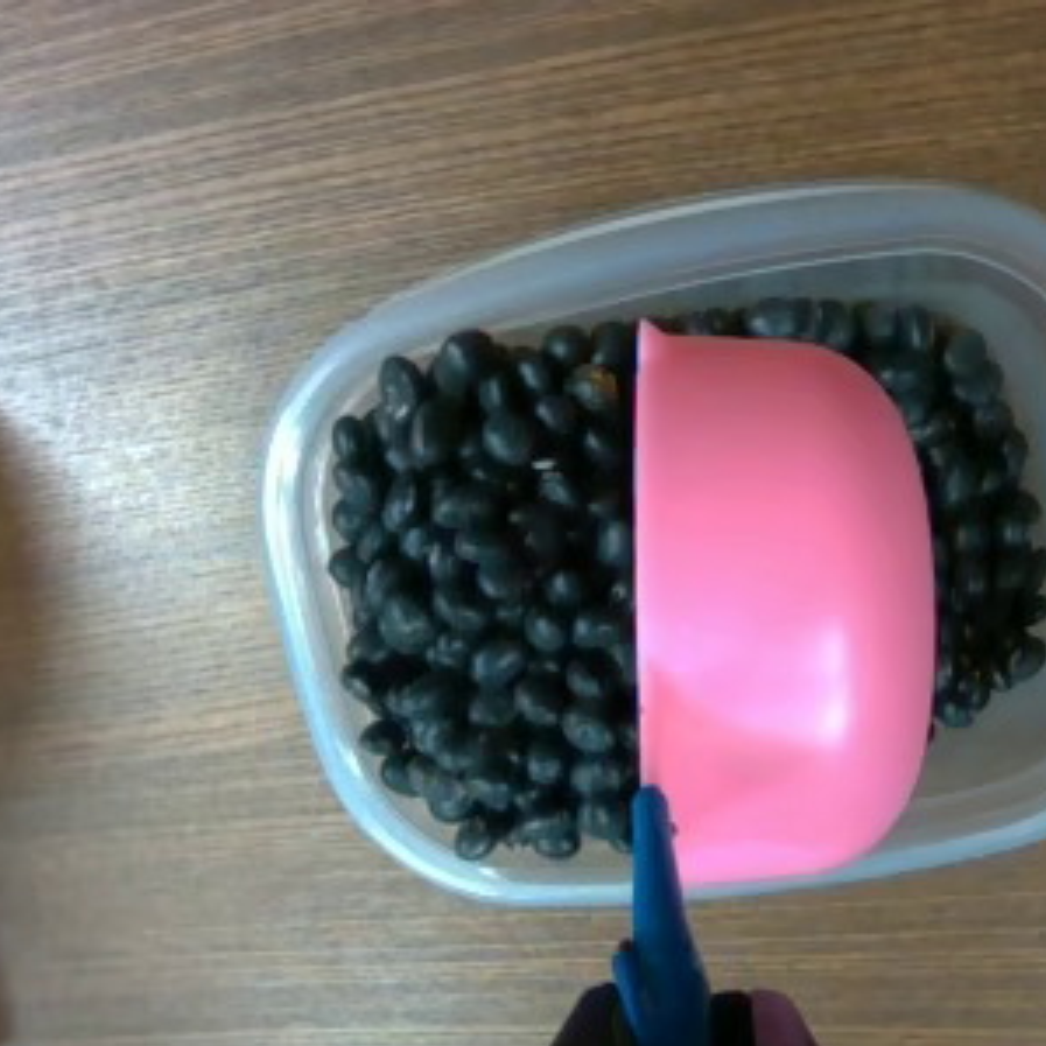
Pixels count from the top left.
Width across the pink scoop at column 785, row 578, please.
=> I'd say 1.6 inches.
I need the length of the pink scoop at column 785, row 578.
=> Approximately 3.0 inches.
Give me the range from the camera to the bowl at column 939, row 246.
=> 7.4 inches, roughly.
In this picture, how far from the camera is the pink scoop at column 785, row 578?
=> 5.8 inches.
